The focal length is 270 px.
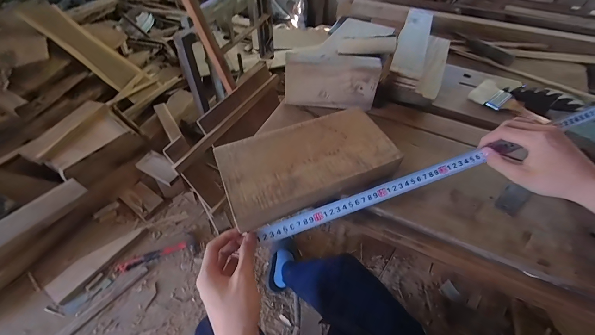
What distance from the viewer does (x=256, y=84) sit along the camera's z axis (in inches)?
50.60

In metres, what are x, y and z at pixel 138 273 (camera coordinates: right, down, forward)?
(-0.703, 0.470, 1.184)

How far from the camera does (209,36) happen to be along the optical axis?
112.1 cm

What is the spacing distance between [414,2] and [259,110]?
91.7 cm

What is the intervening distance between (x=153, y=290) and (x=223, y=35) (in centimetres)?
208.6

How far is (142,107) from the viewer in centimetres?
182.6

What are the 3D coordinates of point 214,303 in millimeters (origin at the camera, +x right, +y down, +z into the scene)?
(-93, 153, 301)

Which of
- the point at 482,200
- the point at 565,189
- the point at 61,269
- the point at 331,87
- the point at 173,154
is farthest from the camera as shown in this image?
the point at 61,269

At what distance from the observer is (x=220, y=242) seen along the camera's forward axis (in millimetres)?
352

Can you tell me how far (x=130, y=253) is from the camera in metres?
1.258

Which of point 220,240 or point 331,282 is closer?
point 220,240

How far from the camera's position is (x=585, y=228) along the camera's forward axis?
38.5 cm

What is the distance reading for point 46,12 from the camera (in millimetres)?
1826

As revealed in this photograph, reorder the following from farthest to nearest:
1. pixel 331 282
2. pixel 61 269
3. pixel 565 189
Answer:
pixel 61 269
pixel 331 282
pixel 565 189

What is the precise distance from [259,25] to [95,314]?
168.9 centimetres

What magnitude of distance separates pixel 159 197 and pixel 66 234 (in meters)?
0.431

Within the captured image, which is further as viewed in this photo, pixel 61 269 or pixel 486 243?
pixel 61 269

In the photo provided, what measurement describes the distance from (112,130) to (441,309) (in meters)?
1.762

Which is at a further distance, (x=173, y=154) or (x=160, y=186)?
(x=160, y=186)

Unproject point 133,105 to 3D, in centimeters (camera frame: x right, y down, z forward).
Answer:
(-110.4, -41.7, 180.7)

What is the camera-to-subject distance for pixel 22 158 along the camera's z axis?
1.312 m

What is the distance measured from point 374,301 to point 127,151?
144.2 cm

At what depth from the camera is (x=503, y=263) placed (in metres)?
0.362
